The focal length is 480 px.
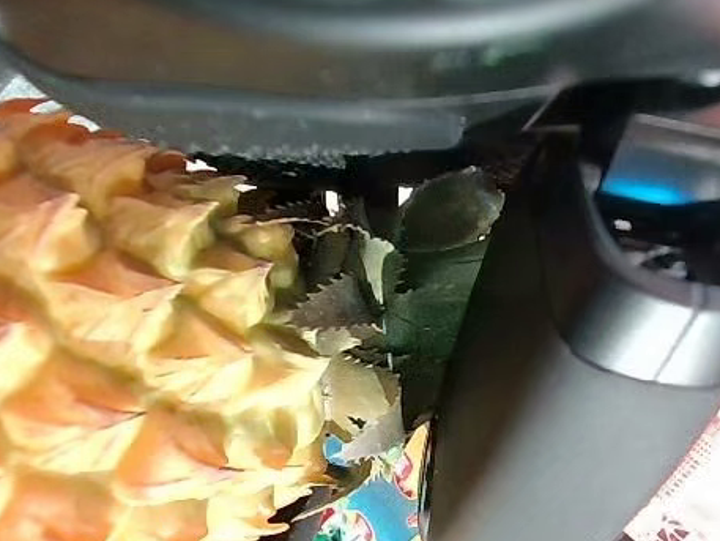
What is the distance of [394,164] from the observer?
0.080 meters

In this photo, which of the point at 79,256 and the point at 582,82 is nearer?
the point at 582,82

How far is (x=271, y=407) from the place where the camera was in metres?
0.081

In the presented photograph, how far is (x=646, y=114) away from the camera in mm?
49

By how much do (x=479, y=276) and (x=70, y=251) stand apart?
0.061 m

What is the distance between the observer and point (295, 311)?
0.081m

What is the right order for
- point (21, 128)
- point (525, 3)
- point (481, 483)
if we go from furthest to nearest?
point (21, 128)
point (481, 483)
point (525, 3)

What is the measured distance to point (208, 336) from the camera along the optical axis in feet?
0.251

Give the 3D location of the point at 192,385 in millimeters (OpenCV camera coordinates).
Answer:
(-26, 18, 76)

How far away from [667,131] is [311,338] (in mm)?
59

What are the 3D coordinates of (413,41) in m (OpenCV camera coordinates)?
(0.005, -0.021, 0.046)

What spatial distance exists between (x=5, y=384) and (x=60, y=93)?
0.041 metres

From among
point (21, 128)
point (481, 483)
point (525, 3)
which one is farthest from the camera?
point (21, 128)

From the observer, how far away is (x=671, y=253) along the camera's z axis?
4.8 centimetres

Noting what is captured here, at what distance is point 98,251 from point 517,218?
0.063 m

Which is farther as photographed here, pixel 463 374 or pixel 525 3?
pixel 463 374

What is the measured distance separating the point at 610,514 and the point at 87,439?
7.5 cm

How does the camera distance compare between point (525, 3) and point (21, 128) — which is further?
point (21, 128)

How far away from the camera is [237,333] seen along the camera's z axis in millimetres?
79

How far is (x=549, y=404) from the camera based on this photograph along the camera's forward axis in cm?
5.1

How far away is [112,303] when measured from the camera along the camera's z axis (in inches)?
2.90

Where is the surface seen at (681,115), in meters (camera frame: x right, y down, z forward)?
(0.033, -0.016, 0.048)

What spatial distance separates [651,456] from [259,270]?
0.062 metres
